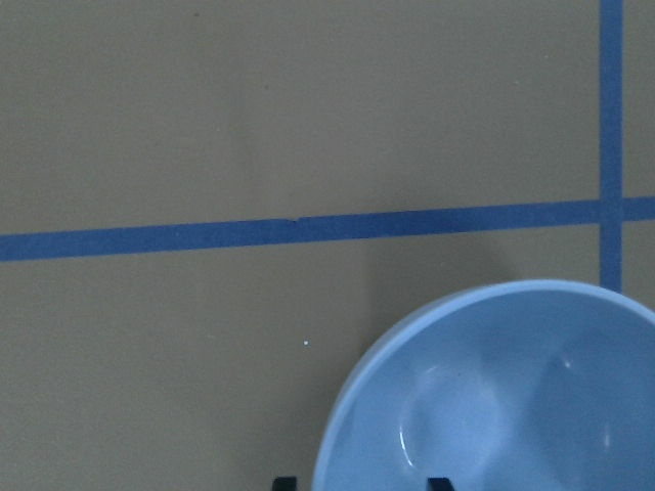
The range from the camera to the spot at pixel (42, 134) is 7 inches.
As far as I can tell, the spot at pixel (555, 452) is 7 inches from the camera.
The spot at pixel (23, 377) sits 7 inches from the camera.
The spot at pixel (95, 431) is at a depth of 7 inches.
